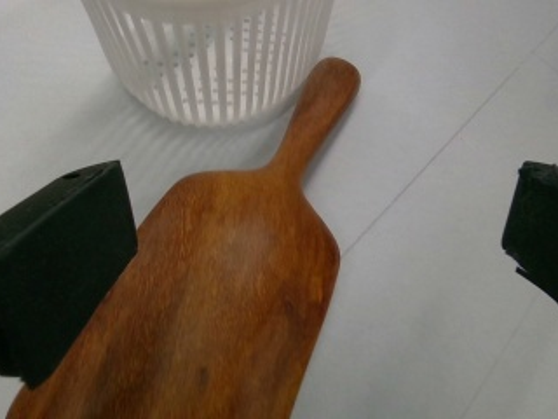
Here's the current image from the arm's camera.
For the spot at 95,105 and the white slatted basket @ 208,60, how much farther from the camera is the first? ~2.2 inches.
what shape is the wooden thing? flat paddle with a rounded handle
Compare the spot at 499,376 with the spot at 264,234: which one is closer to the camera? The spot at 264,234.
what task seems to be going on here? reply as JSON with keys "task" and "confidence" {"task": "possibly reaching to grasp the wooden board, nothing held yet", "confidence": "low"}
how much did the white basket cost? can't tell from a photo
